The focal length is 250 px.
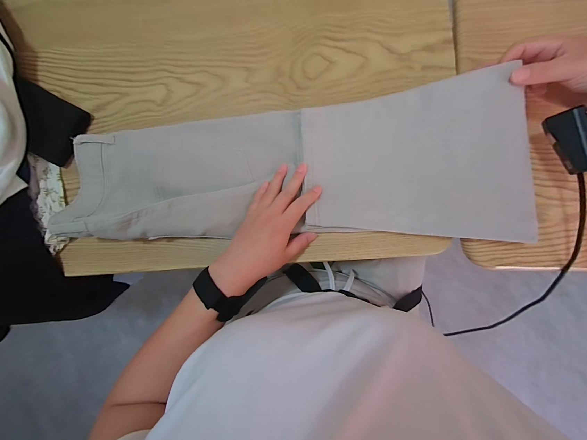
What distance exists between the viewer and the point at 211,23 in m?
0.391

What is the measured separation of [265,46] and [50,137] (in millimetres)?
360

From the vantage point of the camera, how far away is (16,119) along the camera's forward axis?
1.179 ft

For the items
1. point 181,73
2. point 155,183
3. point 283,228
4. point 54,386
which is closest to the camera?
point 283,228

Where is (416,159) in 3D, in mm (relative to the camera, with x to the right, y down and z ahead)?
(158, -78, 325)

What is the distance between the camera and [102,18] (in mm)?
413

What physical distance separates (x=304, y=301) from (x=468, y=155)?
271 mm

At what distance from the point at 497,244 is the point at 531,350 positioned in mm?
998

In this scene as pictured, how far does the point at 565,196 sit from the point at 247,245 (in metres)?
0.410

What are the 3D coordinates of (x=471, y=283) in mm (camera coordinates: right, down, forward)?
(701, 250, 1003)

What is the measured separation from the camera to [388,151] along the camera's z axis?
330 millimetres

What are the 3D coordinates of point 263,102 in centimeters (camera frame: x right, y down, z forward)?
(-4.3, -17.0, 36.9)

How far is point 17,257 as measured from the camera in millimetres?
397

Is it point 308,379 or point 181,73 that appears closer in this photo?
point 308,379

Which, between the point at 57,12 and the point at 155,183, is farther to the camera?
the point at 57,12

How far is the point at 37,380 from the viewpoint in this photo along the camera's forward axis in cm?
122.3

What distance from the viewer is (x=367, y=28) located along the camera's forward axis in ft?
1.187

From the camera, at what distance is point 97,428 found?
263 millimetres

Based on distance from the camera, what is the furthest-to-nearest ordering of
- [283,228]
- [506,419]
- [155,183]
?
[155,183], [283,228], [506,419]

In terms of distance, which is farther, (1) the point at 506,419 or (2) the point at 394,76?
(2) the point at 394,76

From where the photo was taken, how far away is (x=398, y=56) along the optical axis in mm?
358

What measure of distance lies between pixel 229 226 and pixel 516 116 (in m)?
0.360

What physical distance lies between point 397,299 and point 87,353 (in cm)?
140.8
